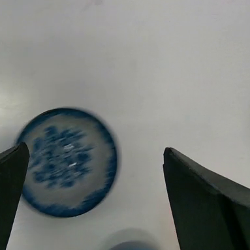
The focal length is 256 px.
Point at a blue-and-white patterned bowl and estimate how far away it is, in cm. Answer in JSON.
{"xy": [68, 161], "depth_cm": 31.4}
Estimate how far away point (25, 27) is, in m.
0.320
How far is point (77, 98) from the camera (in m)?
0.340
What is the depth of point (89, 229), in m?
0.342
